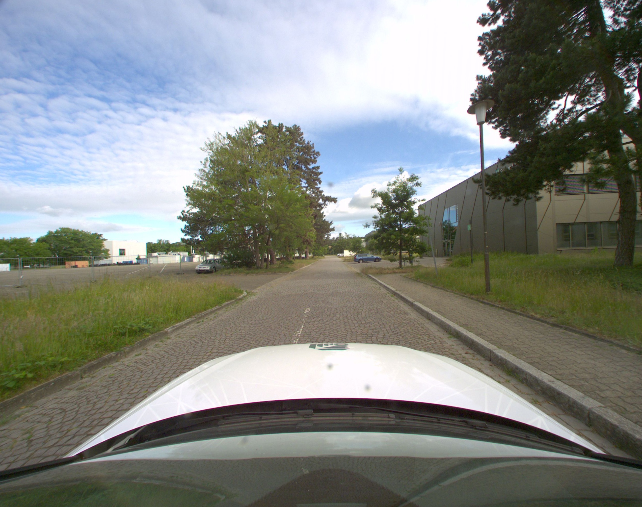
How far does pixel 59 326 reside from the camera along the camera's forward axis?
3910mm

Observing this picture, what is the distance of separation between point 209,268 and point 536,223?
2983 cm

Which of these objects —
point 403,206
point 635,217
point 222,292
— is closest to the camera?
point 222,292

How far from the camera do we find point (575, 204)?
2006cm

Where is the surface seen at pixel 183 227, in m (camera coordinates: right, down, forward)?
(-16.05, -2.72, 27.23)

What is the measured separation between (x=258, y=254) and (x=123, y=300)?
17710 millimetres

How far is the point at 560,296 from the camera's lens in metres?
5.16

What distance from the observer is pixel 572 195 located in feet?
65.7

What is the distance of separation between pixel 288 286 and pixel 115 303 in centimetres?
661

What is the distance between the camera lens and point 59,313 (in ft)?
13.9

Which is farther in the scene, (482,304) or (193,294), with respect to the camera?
(193,294)

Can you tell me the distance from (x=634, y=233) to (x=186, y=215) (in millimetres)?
33605

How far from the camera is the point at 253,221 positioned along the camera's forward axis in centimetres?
2114

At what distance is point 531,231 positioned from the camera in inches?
821

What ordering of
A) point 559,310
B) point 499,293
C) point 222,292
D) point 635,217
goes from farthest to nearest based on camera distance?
point 635,217
point 222,292
point 499,293
point 559,310

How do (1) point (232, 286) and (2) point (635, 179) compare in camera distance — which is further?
(1) point (232, 286)

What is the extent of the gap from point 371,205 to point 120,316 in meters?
17.4

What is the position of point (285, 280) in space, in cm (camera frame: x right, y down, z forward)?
(-253, 177, 1524)

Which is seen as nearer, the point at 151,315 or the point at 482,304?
the point at 151,315

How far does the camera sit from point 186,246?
27.8 m

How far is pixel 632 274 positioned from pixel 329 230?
171ft

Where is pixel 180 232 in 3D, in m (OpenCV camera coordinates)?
(-17.53, -2.37, 29.07)

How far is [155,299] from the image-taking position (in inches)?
244
